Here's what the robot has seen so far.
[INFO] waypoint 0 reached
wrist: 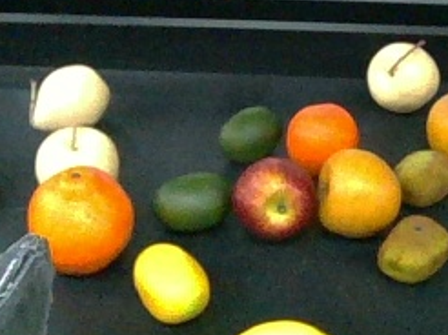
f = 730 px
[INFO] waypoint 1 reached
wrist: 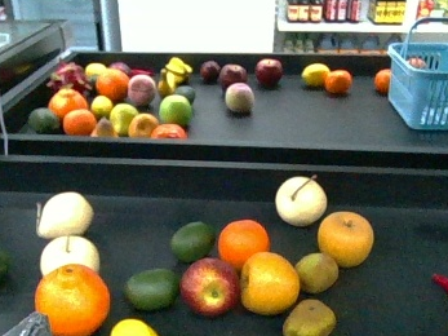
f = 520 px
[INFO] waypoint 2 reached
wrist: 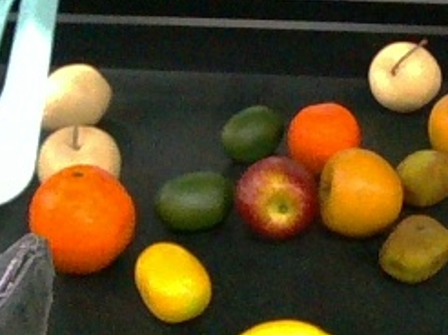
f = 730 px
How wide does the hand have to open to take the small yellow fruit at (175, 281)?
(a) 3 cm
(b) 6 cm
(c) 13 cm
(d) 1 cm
b
